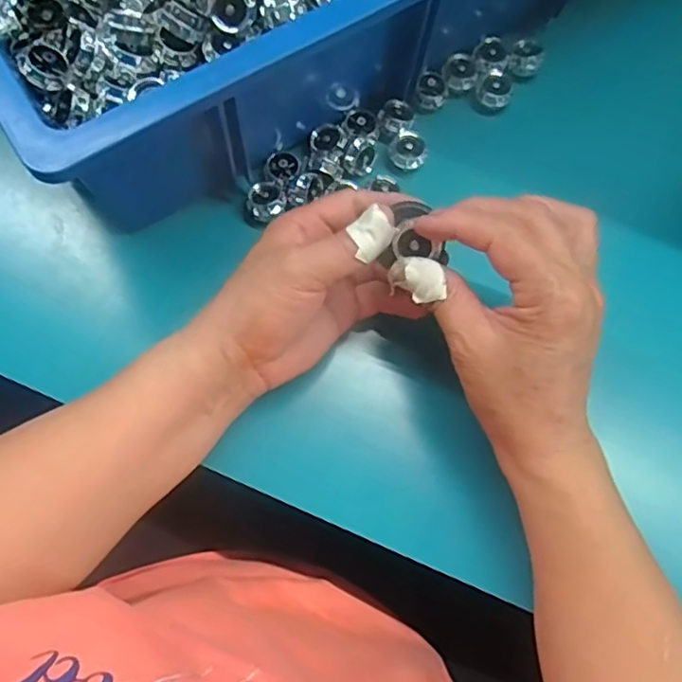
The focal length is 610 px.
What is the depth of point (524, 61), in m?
0.417
